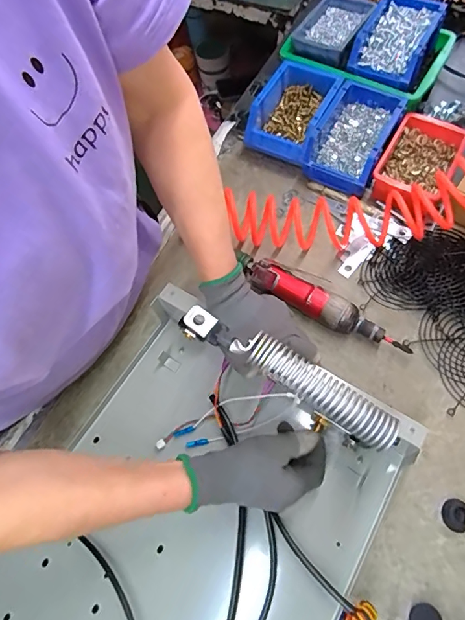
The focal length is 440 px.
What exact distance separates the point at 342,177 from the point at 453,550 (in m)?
0.469

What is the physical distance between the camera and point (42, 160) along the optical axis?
0.832ft

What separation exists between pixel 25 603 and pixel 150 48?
530 millimetres

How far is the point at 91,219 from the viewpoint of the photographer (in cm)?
31.1

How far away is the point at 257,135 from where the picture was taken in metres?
0.654

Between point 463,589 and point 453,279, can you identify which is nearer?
point 463,589

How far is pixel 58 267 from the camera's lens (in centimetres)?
30.3

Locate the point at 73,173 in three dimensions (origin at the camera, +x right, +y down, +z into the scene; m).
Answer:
(-0.102, -0.089, 0.279)

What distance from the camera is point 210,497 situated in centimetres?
42.1

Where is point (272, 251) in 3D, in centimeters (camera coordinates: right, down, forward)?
(5.9, -8.6, 61.9)

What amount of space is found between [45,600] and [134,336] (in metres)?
0.288

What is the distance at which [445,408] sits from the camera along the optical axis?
515 mm

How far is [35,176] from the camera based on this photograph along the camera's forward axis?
0.835 feet

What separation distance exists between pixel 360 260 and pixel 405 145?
0.201m

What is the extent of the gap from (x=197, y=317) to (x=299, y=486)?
0.187 m

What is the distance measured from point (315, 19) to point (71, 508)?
2.586 feet

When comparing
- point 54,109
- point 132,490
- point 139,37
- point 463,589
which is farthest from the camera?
point 463,589

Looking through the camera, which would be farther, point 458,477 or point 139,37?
point 458,477

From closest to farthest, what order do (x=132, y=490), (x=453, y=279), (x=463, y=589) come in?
(x=132, y=490), (x=463, y=589), (x=453, y=279)

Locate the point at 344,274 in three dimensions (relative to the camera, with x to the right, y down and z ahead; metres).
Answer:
(0.157, -0.052, 0.597)

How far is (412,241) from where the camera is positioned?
58.6 centimetres

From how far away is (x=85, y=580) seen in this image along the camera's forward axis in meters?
0.475

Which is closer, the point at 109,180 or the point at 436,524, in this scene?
the point at 109,180
